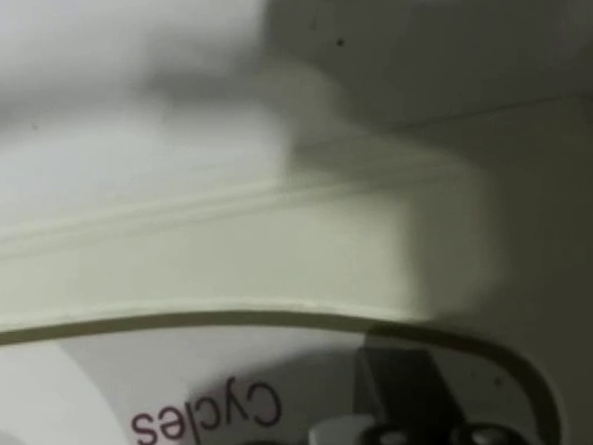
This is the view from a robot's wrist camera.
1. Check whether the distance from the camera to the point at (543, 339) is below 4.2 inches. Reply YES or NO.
NO
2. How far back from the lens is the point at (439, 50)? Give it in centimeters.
19.9 centimeters
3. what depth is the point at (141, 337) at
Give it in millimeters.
171 millimeters
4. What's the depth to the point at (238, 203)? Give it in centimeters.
19.3 centimeters
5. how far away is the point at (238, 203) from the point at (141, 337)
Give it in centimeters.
4.0 centimeters
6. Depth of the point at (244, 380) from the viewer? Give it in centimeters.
17.1 centimeters
